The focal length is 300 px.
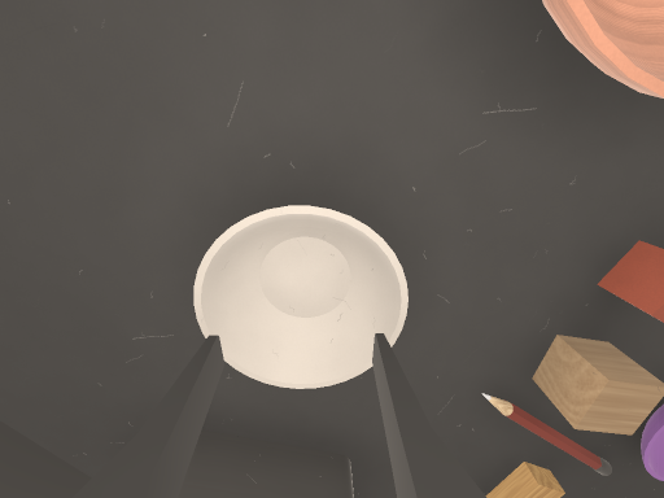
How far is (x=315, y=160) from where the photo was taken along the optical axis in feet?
0.44

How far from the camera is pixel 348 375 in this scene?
14.1cm

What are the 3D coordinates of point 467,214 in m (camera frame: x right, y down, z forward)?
(0.066, -0.017, 0.146)

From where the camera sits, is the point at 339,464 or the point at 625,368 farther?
the point at 339,464

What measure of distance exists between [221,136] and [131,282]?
0.09 metres

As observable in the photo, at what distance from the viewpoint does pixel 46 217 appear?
0.14 m

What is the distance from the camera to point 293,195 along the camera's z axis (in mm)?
139

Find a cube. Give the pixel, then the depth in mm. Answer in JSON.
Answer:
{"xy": [597, 385], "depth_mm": 149}

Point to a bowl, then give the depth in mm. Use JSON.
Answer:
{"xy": [300, 296], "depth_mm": 155}

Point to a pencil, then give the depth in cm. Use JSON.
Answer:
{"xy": [550, 435], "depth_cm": 19.5}

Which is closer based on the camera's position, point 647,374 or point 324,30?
point 324,30

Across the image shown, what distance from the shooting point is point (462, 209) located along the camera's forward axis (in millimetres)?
145

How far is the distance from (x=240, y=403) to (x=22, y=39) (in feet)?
0.66

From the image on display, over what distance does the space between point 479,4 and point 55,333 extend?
9.99 inches

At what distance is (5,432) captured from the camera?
4.400 feet

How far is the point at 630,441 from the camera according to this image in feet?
0.71

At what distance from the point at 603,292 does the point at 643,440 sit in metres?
0.12

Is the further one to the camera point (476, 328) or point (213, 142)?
point (476, 328)

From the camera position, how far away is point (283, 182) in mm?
136

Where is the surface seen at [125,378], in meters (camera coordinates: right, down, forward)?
(-0.122, 0.076, 0.176)
